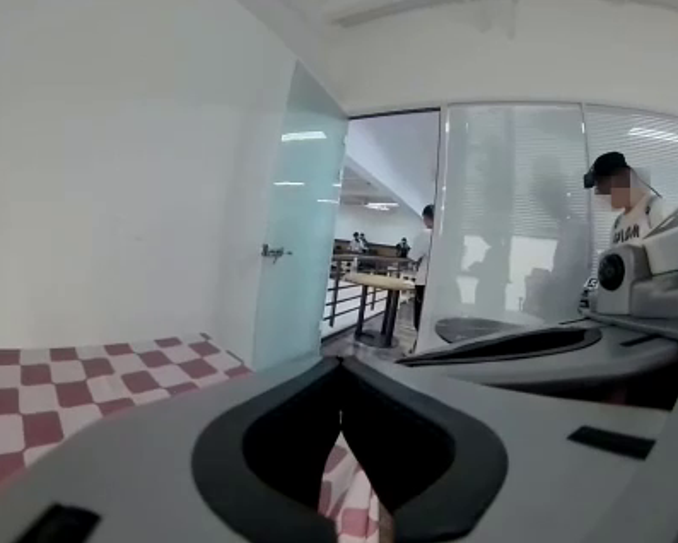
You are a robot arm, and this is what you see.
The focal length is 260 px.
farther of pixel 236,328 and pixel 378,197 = pixel 378,197
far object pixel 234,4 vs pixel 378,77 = pixel 378,77
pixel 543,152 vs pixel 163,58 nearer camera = pixel 163,58
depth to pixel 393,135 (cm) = 236
